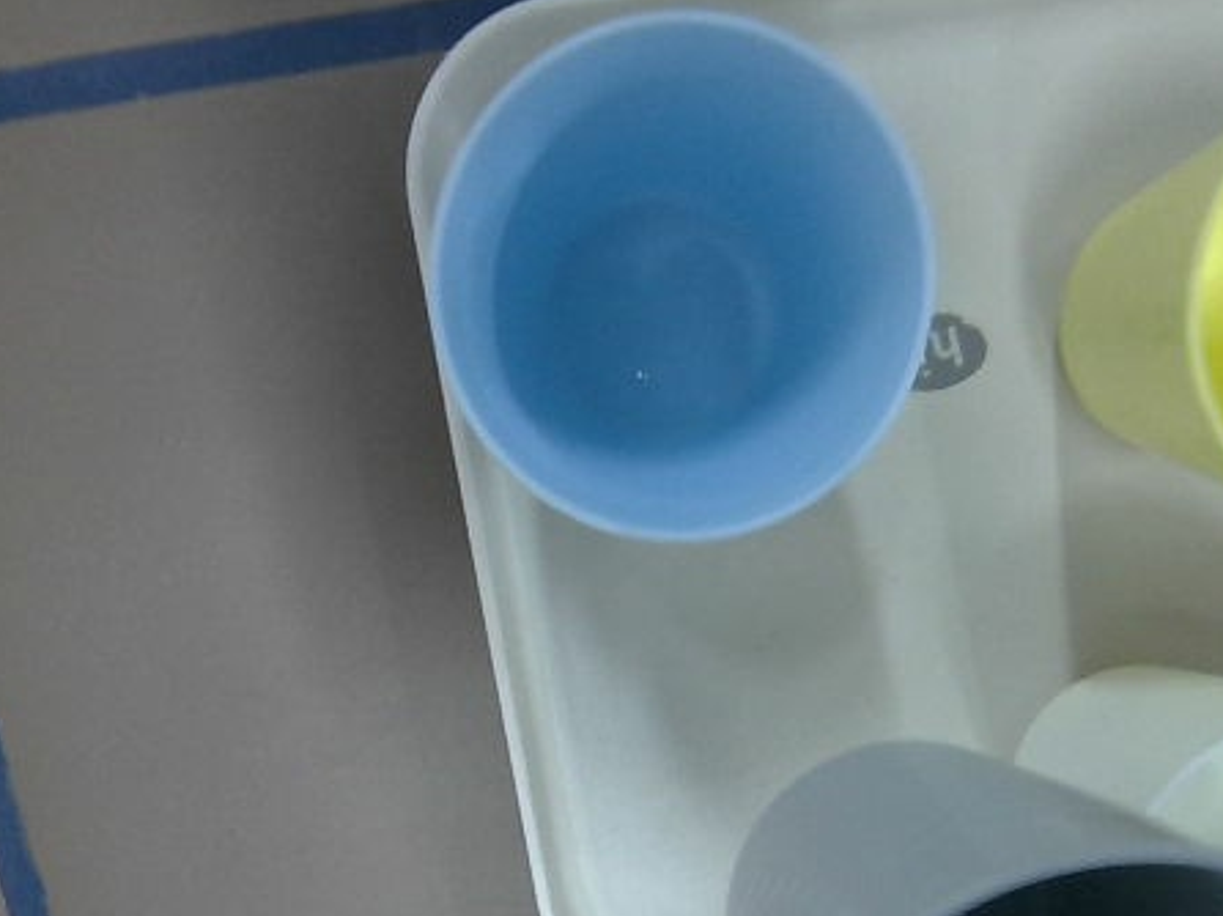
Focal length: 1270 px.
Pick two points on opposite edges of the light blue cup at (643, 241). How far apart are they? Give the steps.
Real size ≈ 9.9 cm
Opposite edges: (497, 95), (861, 459)
Size in pixels = √((861 − 497)² + (459 − 95)²) = 515 px
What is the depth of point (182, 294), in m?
0.29
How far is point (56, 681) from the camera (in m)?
0.30
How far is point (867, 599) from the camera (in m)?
0.30
